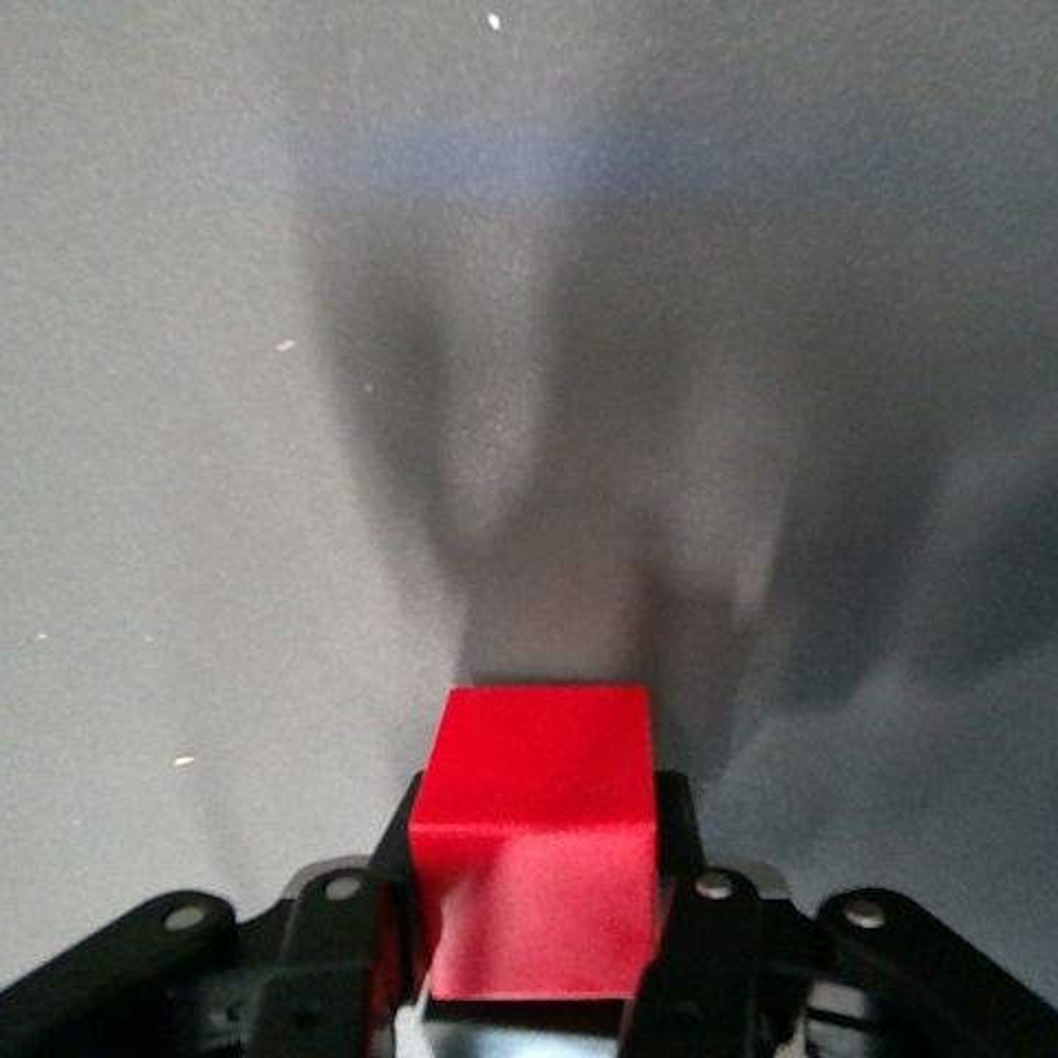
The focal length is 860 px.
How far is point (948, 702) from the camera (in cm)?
14.7
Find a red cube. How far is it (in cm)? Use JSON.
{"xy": [538, 851], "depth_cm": 11.9}
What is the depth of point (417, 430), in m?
0.131
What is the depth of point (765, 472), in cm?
12.7
